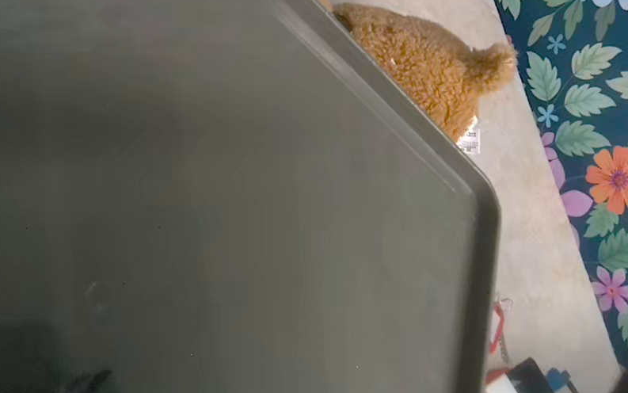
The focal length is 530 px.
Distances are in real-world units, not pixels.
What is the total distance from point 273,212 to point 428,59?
0.837 feet

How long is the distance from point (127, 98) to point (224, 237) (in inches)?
1.46

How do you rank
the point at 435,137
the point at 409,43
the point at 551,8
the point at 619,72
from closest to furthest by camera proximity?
the point at 435,137
the point at 409,43
the point at 619,72
the point at 551,8

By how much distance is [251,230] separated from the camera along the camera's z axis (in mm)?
136

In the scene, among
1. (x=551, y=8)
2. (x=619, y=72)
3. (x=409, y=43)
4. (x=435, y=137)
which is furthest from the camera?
(x=551, y=8)

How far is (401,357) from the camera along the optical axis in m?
0.157

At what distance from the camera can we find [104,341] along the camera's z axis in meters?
0.109

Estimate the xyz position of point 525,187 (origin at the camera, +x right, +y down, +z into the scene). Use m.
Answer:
(0.276, -0.012, 0.668)

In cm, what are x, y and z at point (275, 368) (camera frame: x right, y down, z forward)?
(-0.8, 3.5, 13.1)

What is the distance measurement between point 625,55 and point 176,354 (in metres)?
0.760

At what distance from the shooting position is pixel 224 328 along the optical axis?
0.413 feet

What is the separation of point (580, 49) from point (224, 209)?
0.751 m

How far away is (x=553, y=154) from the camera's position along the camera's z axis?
777mm

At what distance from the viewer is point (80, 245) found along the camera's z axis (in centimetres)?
11.1

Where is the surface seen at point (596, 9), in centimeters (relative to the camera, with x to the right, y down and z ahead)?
(41.2, -25.1, 69.7)

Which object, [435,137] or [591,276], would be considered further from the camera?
[591,276]

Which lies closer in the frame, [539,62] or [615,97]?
[615,97]

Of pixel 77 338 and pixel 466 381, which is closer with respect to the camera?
pixel 77 338

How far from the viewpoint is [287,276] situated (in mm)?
139

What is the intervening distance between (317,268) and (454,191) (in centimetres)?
7.4

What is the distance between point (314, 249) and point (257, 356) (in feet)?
0.097

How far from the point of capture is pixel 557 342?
0.615 meters

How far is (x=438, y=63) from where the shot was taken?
0.360 meters
